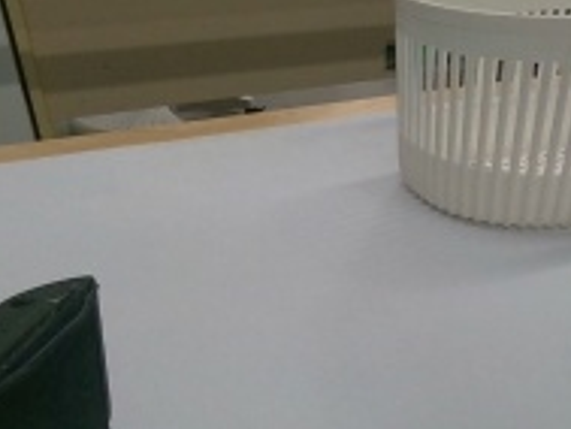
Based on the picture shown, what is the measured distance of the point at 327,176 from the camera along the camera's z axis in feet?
1.259

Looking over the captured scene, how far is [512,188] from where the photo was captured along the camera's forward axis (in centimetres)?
30.1

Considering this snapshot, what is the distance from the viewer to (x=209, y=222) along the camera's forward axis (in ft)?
1.114

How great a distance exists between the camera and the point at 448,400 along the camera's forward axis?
214 mm

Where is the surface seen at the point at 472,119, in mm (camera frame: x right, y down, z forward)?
(85, -43, 295)

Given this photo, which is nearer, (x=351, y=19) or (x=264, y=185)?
(x=264, y=185)

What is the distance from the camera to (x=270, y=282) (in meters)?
0.286

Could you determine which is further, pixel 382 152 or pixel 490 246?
pixel 382 152

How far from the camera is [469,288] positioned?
0.272 metres

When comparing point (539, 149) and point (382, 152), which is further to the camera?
point (382, 152)

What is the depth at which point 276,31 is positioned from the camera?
1502 mm

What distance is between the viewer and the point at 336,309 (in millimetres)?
264

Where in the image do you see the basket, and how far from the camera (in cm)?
(557,95), 27.5 cm

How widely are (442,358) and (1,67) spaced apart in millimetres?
1311

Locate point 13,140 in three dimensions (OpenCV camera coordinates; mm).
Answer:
(-555, -149, 1406)

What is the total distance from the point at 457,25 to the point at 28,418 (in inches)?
9.89

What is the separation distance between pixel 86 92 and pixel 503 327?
1.337m

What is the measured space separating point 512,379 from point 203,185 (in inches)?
8.50
